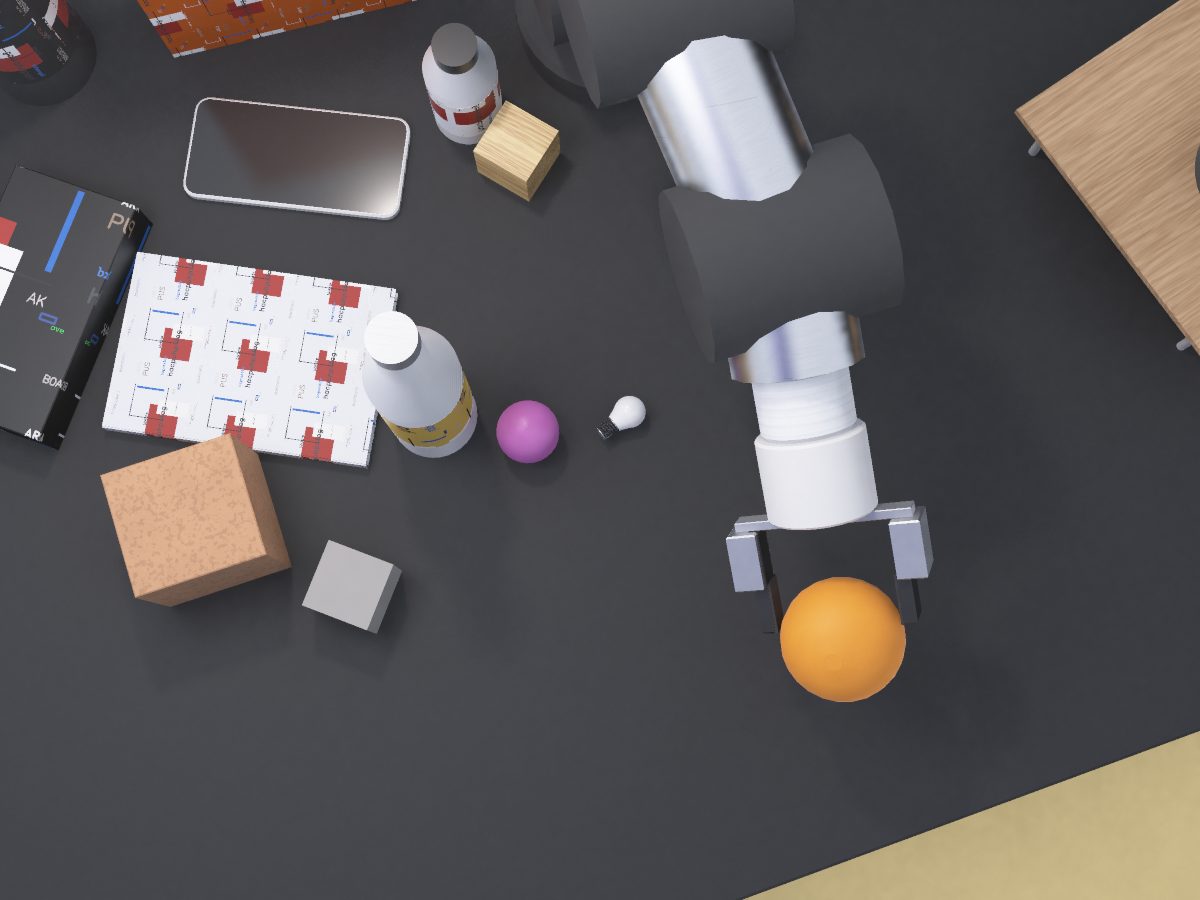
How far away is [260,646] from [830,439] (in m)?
0.420

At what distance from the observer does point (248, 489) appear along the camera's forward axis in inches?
40.36

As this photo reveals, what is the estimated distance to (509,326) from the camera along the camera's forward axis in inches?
44.26

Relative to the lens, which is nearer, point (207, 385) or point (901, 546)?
point (901, 546)

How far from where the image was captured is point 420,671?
3.559 feet

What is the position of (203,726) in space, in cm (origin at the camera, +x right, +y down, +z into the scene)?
(-26.7, 18.6, 107.9)

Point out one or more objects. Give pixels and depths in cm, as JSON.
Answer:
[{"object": "ball", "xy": [527, 431], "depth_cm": 106.9}, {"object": "bottle", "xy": [461, 83], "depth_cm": 105.5}]

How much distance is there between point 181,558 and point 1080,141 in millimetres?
654

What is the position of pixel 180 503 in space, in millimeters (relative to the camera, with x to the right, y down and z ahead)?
(-267, 34, 1017)

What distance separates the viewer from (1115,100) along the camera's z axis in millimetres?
1085

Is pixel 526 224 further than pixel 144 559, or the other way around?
pixel 526 224

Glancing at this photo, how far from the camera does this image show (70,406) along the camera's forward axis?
3.619 feet

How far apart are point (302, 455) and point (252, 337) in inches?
3.57

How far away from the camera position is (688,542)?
1.099 metres

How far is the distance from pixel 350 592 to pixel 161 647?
14.6cm

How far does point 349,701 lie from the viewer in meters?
1.081

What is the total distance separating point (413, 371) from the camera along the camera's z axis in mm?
916

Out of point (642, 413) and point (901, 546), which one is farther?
point (642, 413)
